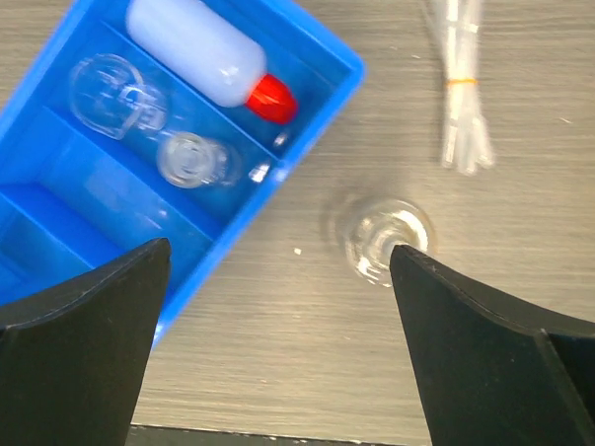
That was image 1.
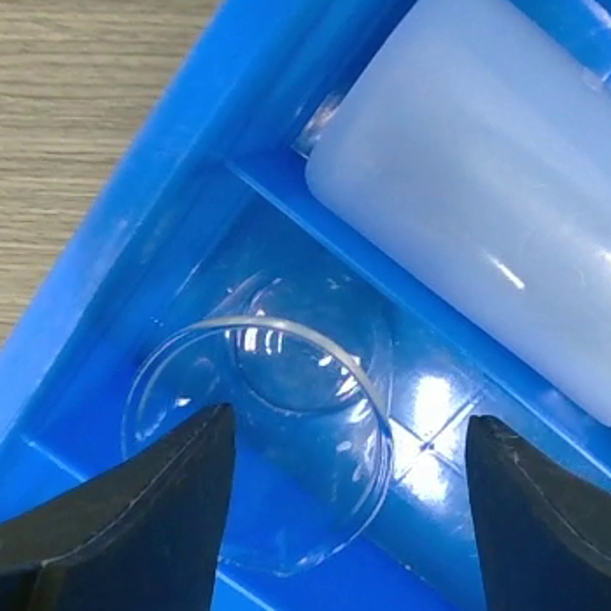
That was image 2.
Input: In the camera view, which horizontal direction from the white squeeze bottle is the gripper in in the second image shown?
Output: left
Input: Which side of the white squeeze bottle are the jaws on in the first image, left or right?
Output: right
